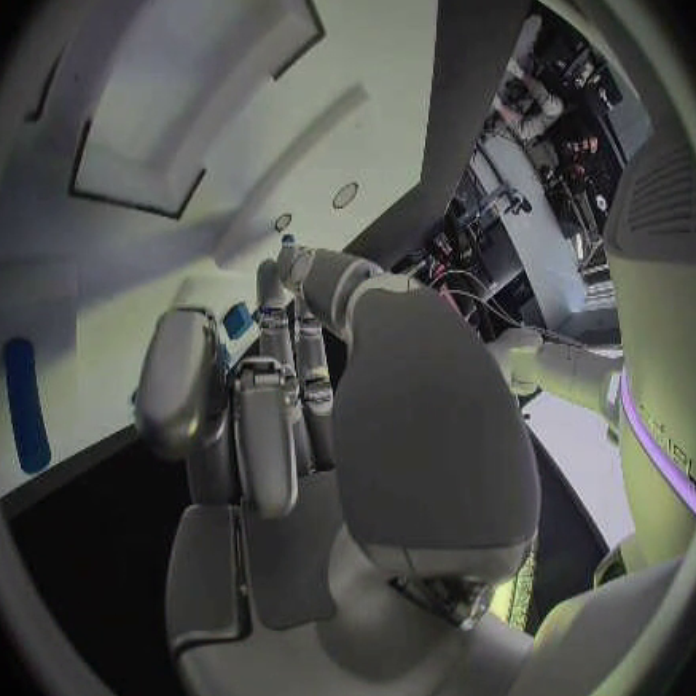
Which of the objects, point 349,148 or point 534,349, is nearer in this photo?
point 349,148

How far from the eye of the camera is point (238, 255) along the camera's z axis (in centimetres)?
12.0

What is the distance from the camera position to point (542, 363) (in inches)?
13.78

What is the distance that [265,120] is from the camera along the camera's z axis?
0.202 ft

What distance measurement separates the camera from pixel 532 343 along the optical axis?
362mm

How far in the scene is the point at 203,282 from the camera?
0.376 ft

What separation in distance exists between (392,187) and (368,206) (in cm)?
3.0

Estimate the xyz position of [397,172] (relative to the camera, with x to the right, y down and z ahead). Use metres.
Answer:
(0.044, -0.126, 0.165)

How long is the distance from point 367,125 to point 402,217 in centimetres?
21.2

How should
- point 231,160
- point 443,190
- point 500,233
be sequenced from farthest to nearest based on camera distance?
point 500,233
point 443,190
point 231,160

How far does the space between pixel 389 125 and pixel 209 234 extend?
0.389 ft

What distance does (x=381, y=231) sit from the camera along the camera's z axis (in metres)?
0.283

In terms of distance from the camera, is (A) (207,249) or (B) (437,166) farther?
(B) (437,166)

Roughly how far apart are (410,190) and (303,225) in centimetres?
15.3

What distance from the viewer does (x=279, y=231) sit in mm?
128

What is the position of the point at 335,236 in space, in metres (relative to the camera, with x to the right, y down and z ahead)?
(-0.012, -0.086, 0.197)

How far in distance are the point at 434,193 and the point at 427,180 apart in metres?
0.068

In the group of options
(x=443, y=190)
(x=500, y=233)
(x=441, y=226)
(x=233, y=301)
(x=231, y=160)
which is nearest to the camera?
(x=231, y=160)

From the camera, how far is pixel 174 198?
48 mm

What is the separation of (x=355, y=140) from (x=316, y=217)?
0.176ft

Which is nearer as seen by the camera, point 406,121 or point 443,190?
point 406,121

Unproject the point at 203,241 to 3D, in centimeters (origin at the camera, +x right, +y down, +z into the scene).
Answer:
(-7.5, -4.4, 9.1)

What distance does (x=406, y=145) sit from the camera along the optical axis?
0.136 metres
